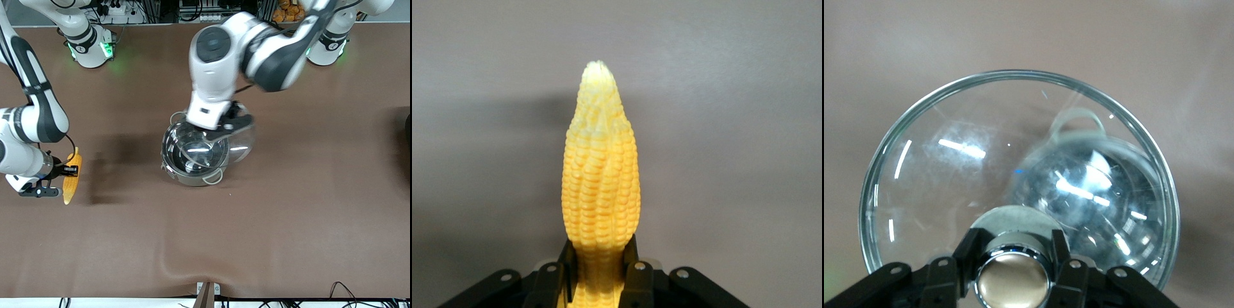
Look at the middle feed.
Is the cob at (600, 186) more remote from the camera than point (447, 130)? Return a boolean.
False

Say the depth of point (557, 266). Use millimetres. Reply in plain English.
Point (557, 266) is at a depth of 118 millimetres.

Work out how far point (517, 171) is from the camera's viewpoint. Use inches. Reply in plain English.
The distance between the lens and point (517, 171) is 10.4 inches.

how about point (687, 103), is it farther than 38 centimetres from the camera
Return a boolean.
False

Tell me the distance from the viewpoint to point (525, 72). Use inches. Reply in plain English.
The camera sees point (525, 72) at a depth of 9.3 inches.

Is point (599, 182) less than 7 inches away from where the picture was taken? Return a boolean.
True

